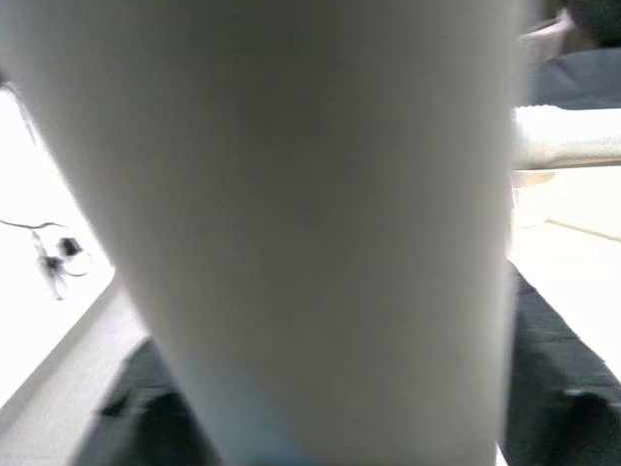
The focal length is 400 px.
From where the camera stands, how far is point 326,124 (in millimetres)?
48

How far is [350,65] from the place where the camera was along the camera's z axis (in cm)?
4.6

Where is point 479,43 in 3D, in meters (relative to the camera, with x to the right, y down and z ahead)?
(0.020, -0.023, 0.047)

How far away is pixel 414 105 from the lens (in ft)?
0.16

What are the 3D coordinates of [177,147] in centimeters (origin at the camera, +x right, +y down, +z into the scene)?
(-1.6, -1.0, 4.7)

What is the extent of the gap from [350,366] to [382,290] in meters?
0.01

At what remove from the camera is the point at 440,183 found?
0.172ft

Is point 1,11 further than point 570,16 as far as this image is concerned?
No

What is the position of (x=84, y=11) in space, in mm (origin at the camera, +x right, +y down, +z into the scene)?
(-24, -23, 42)

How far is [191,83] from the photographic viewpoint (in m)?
0.04

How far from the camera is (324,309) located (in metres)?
0.06

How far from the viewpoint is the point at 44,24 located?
0.05m

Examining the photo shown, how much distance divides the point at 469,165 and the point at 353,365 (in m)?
0.03

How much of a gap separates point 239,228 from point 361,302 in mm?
20

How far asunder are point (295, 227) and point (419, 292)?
2.0cm

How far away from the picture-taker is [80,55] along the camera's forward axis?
4.5cm

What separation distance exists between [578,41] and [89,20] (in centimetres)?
101.0

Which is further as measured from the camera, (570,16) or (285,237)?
(570,16)

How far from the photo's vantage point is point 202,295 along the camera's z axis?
0.183 ft
